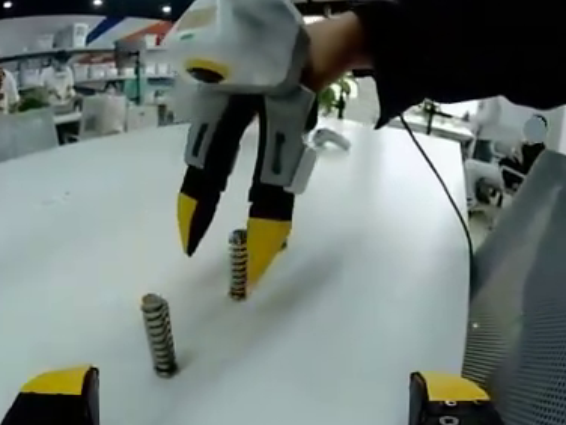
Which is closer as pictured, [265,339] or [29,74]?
[265,339]

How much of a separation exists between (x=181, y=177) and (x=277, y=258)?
339 mm

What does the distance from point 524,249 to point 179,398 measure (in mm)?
322

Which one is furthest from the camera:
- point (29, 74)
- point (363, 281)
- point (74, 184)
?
point (29, 74)

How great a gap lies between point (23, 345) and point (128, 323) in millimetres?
90

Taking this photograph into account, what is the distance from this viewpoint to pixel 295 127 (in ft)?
0.650

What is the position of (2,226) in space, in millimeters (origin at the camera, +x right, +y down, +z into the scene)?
(-408, 15, 333)

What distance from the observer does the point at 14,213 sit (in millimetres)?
381

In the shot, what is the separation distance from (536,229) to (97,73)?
491.4 cm

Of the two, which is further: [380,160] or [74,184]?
[380,160]

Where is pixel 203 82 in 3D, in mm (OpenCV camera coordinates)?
(-47, -79, 179)

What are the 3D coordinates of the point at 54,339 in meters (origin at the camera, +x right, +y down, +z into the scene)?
(-0.167, 0.092, 0.177)

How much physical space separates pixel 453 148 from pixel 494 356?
125.3 centimetres

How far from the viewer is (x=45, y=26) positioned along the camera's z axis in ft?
9.766

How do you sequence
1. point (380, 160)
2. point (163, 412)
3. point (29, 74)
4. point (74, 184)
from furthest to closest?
point (29, 74) → point (380, 160) → point (74, 184) → point (163, 412)

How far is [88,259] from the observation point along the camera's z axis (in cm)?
28.4

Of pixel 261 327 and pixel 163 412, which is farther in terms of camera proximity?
pixel 261 327

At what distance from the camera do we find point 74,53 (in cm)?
342.8

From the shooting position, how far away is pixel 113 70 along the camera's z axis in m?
3.680

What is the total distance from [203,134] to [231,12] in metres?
0.099

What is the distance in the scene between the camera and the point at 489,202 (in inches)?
124.43

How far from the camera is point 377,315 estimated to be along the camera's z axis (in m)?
0.245

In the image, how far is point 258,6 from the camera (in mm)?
144
